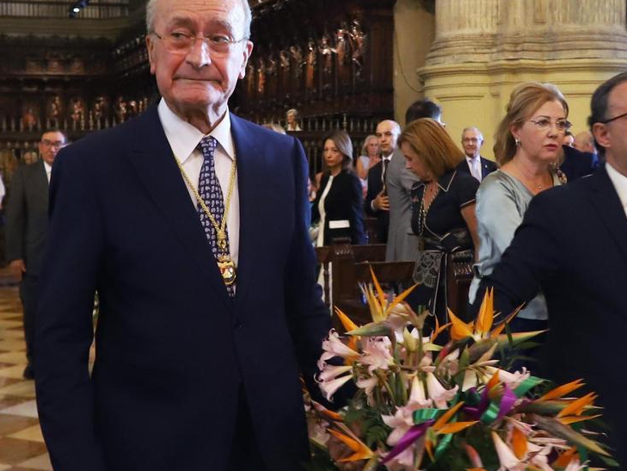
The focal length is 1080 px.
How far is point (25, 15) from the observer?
26382 mm

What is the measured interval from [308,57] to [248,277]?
14001 mm

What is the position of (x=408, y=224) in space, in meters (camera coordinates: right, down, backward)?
(0.55, -0.06, -6.25)

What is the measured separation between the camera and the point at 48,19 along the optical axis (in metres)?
26.0

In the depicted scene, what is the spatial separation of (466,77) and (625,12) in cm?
185

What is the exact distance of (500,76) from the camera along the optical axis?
430 inches

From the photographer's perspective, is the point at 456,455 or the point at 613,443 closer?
the point at 456,455

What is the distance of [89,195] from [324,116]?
40.5 ft

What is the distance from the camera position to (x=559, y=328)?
8.87 feet

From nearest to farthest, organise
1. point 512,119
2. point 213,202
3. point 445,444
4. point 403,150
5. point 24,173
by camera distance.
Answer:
point 445,444 < point 213,202 < point 512,119 < point 403,150 < point 24,173

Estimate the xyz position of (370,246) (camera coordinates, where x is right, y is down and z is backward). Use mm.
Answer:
(358, 70, -6816)

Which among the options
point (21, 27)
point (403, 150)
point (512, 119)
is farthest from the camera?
point (21, 27)

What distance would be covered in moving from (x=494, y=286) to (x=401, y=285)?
123 inches

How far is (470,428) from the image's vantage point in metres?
1.80

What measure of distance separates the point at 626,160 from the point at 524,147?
1.02m

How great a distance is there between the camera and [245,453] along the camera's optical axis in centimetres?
209

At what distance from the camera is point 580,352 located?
262cm

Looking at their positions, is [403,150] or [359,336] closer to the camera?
[359,336]

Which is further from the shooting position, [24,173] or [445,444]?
[24,173]

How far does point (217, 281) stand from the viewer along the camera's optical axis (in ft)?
6.67

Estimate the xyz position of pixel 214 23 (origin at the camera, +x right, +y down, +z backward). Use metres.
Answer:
(-0.19, -0.40, -2.04)

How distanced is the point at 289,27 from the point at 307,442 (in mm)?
14828

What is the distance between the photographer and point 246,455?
82.5 inches
